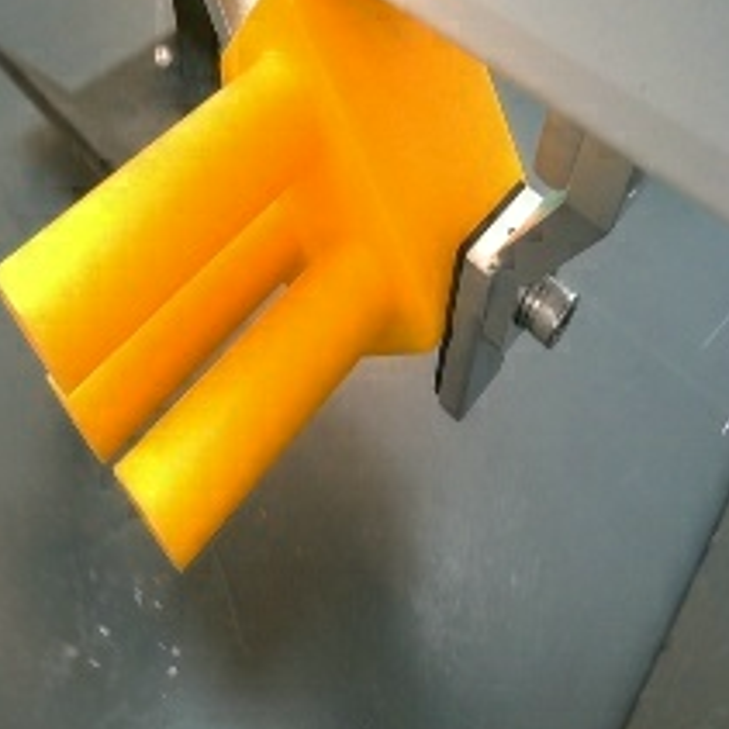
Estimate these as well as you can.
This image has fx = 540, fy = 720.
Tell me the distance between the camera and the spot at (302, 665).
0.166 m.
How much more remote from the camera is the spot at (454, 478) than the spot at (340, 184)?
0.086 m.
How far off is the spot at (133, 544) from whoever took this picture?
0.180 m.
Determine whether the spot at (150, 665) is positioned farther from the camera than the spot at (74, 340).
Yes.
